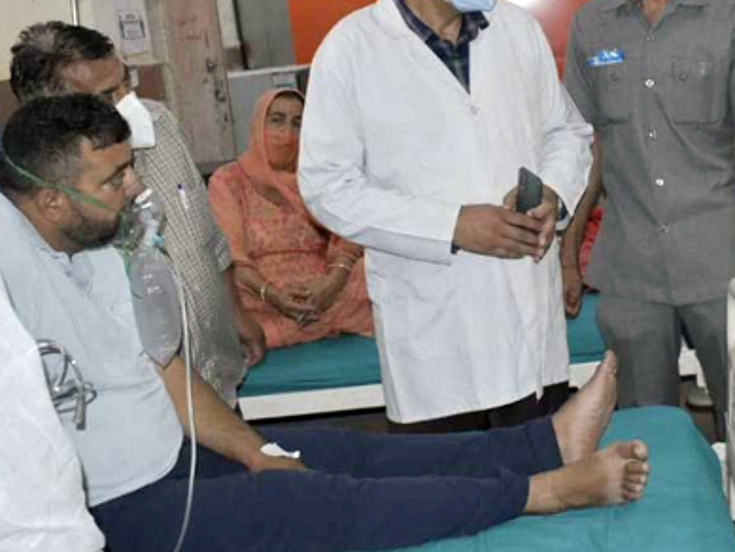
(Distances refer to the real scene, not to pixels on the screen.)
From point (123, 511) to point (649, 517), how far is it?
3.20 feet

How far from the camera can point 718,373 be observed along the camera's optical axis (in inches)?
106

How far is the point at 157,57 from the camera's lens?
5345 mm

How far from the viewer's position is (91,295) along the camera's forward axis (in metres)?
2.26

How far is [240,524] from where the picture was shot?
7.18ft

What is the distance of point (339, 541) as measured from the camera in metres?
2.16

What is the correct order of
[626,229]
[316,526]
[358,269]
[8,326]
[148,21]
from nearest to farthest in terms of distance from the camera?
[8,326]
[316,526]
[626,229]
[358,269]
[148,21]

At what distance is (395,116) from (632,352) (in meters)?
0.86

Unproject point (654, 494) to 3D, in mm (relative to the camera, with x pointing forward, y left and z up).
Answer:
(2127, -552, -421)

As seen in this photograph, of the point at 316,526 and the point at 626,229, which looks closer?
the point at 316,526

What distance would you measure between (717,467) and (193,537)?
1059mm

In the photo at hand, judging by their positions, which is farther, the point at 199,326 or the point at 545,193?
the point at 199,326

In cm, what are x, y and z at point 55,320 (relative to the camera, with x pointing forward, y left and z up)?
(215, 56, -8)

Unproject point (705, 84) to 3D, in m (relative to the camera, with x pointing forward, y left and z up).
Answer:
(2.57, -0.80, 0.45)

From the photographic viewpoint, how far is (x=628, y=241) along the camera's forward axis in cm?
270

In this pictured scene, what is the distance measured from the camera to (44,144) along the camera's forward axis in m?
2.18

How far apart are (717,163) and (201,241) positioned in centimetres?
129

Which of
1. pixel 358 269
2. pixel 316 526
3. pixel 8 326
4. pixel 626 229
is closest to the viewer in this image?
pixel 8 326

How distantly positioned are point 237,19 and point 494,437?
6.27 metres

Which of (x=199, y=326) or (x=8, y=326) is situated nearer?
(x=8, y=326)

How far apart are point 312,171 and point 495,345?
0.55 m

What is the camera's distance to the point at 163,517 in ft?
7.19

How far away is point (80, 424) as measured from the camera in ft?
6.79
